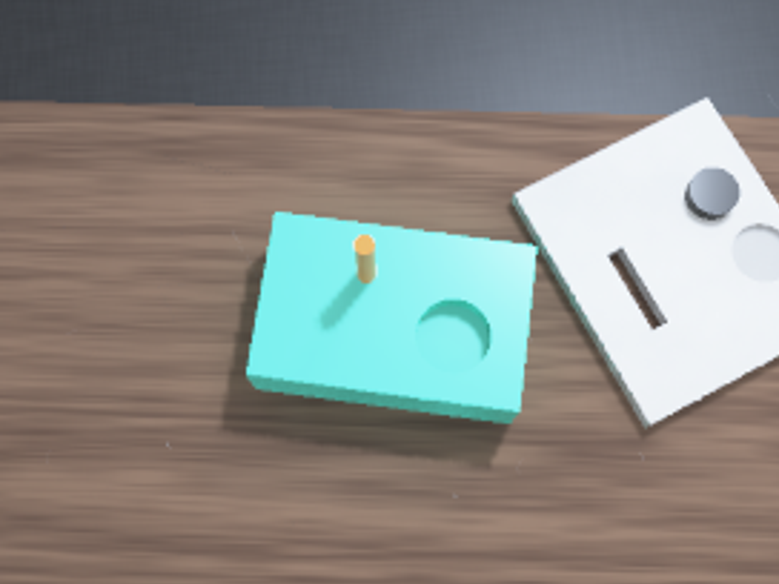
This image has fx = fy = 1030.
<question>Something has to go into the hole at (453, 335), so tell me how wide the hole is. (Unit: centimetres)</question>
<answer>3 centimeters</answer>
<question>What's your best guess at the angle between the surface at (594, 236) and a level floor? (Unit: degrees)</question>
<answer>0 degrees</answer>
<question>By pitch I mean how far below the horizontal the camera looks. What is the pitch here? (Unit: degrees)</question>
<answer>75 degrees</answer>
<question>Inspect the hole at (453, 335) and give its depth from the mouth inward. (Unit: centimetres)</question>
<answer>1 centimeter</answer>
